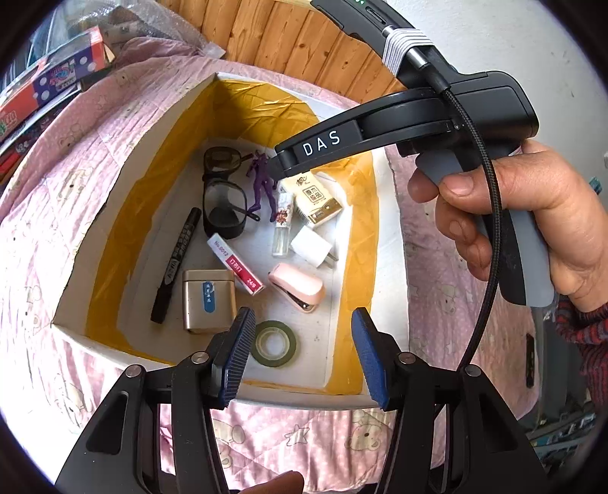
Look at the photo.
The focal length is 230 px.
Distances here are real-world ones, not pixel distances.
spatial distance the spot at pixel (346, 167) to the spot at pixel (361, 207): 9.0 cm
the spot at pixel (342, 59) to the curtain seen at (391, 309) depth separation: not in view
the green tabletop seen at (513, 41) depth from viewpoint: no green tabletop in this image
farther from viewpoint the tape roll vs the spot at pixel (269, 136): the spot at pixel (269, 136)
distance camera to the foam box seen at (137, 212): 16.8 cm
